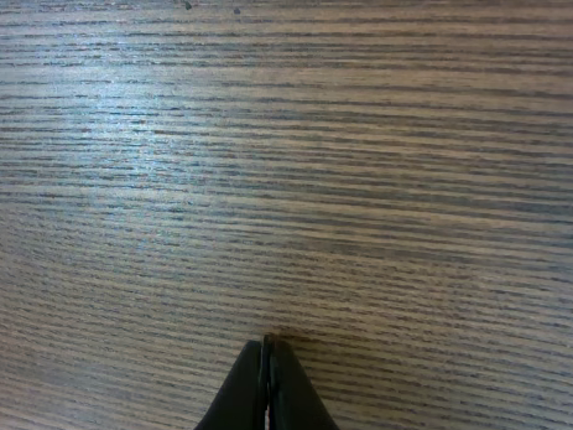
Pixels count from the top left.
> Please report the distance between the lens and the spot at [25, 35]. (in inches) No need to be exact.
4 in
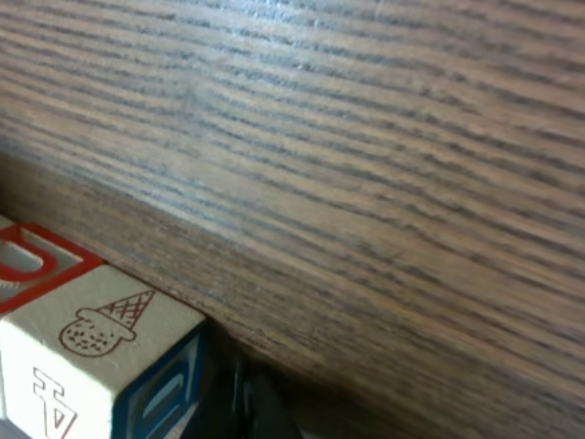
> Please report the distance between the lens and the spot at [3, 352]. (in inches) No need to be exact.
3 in
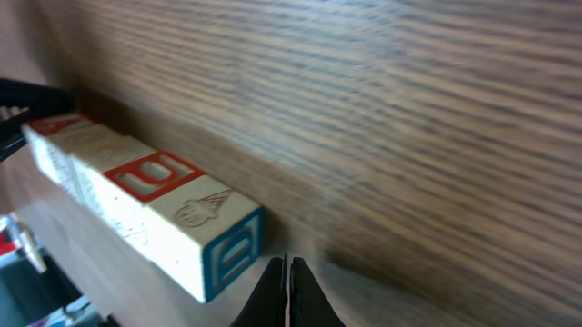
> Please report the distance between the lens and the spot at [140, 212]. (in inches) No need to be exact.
4 in
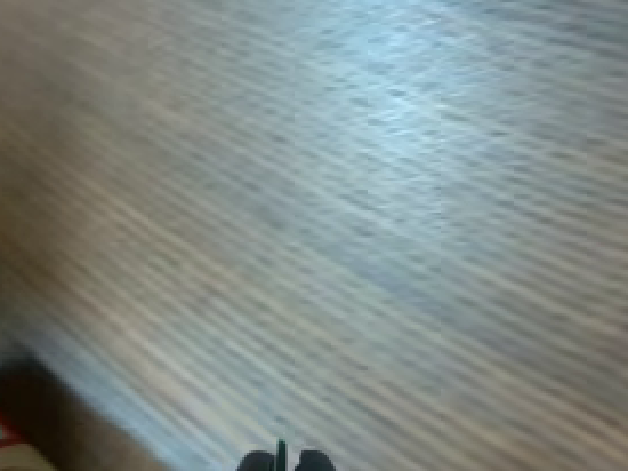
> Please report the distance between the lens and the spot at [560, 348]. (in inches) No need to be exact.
5 in
